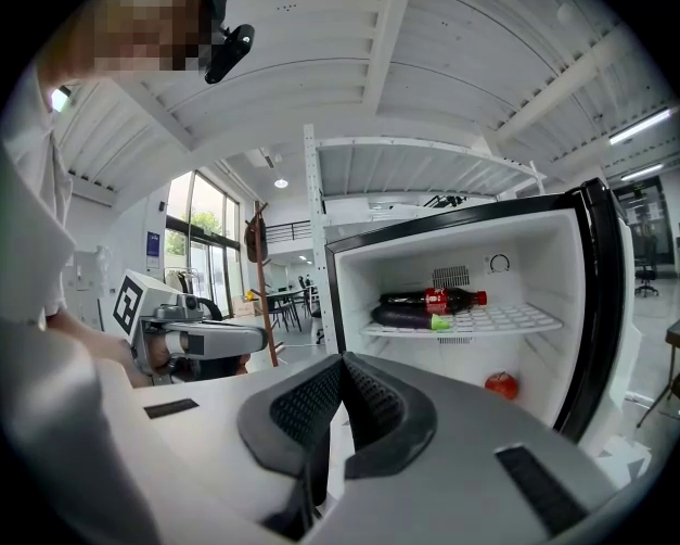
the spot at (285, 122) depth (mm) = 1200
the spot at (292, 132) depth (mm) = 1279
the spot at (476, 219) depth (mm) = 164
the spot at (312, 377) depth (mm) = 75
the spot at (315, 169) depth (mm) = 663
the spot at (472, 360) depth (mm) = 315
